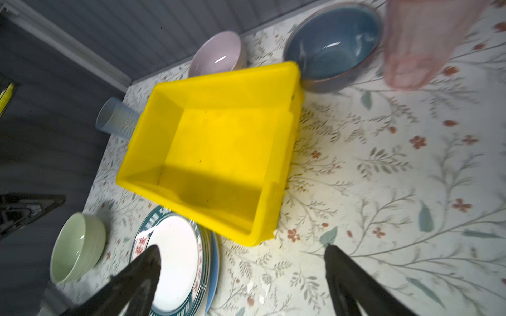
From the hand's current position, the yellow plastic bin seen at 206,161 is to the left.
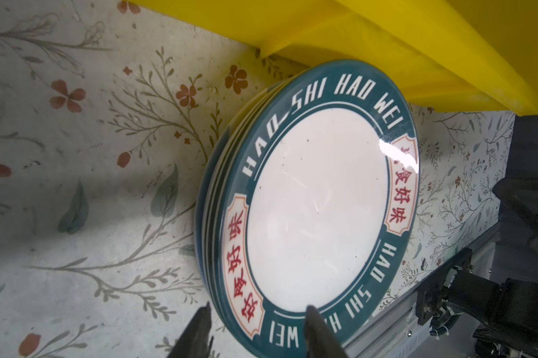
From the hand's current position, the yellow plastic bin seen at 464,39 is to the right.
